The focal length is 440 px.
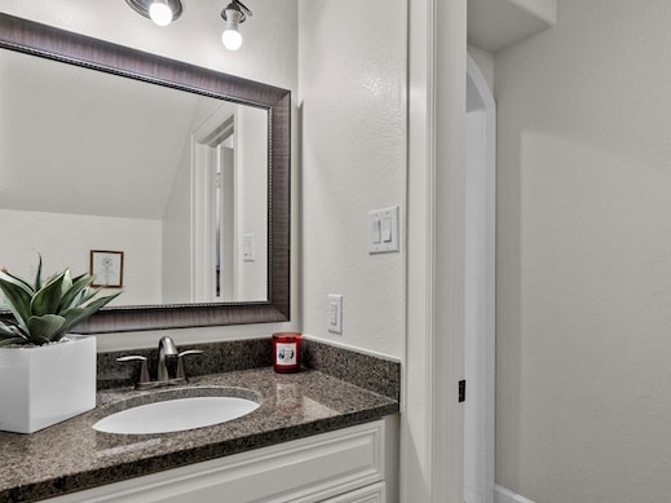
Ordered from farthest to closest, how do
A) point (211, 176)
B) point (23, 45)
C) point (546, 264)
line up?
1. point (546, 264)
2. point (211, 176)
3. point (23, 45)

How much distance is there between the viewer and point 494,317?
213 centimetres

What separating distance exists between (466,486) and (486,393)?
19.8 inches

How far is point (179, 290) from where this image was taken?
1.37m

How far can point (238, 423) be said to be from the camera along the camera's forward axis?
37.1 inches

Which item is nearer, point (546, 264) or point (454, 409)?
point (454, 409)

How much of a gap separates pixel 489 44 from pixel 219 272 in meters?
1.67

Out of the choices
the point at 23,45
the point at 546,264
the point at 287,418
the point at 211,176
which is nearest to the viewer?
the point at 287,418

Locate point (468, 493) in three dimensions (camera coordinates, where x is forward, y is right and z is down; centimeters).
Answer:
(214, 66, 121)

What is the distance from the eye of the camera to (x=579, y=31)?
1.89 m

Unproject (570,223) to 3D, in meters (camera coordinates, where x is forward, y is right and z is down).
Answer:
(1.88, 0.99, -0.12)

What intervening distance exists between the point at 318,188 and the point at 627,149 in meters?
1.19

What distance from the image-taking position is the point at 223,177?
1.49 meters

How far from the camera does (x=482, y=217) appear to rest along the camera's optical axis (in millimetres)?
2142

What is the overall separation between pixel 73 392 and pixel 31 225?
50cm

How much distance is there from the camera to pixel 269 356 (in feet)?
4.93

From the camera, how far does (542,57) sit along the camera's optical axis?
6.63 ft

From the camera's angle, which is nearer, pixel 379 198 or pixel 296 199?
pixel 379 198

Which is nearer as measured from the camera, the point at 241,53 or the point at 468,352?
the point at 241,53

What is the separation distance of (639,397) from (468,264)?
34.5 inches

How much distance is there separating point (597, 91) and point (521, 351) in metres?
1.14

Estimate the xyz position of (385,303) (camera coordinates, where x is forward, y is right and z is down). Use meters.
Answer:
(1.20, 0.14, 0.14)

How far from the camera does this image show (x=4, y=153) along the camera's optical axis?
1.13 meters
